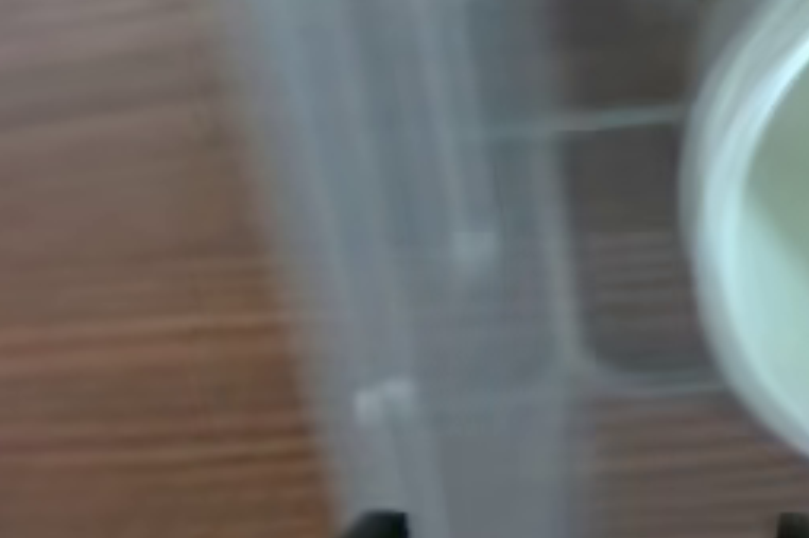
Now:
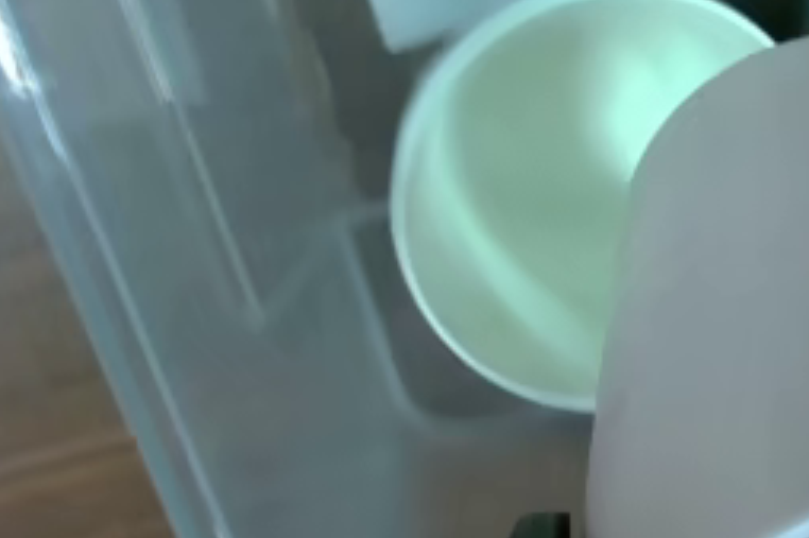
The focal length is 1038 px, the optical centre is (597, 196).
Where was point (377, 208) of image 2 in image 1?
[597, 119]
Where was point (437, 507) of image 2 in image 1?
[589, 462]
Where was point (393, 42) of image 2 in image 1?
out of view
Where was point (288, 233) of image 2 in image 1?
[483, 128]
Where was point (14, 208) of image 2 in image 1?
[174, 42]
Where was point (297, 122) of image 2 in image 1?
out of view
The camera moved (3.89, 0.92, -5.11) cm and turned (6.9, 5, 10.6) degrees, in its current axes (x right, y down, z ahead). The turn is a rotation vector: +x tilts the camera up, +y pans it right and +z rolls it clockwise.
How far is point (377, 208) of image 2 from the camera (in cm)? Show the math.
Same point in image 1: (597, 119)
Lens distortion: small
With the camera's turn undone = (597, 119) rotated by (-6.9, -5, -10.6) degrees = (504, 253)
Shift in x = 504 - 377 = 127 px
Pixels from centre = 504 - 597 = -93 px
Depth = (focal length * move right - pixels from centre * move ahead) / shift = (1038 * 3.89 - (-93) * (-5.11)) / 127 = (4037.82 - 475.23) / 127 = 3562.59 / 127 = 28.1 cm
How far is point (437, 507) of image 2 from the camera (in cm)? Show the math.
Same point in image 1: (589, 462)
Lens distortion: small
With the camera's turn undone = (589, 462) rotated by (-6.9, -5, -10.6) degrees = (560, 606)
Shift in x = 560 - 437 = 123 px
Pixels from centre = 560 - 597 = -37 px
Depth = (focal length * move right - pixels from centre * move ahead) / shift = (1038 * 3.89 - (-37) * (-5.11)) / 123 = (4037.82 - 189.07) / 123 = 3848.75 / 123 = 31.3 cm
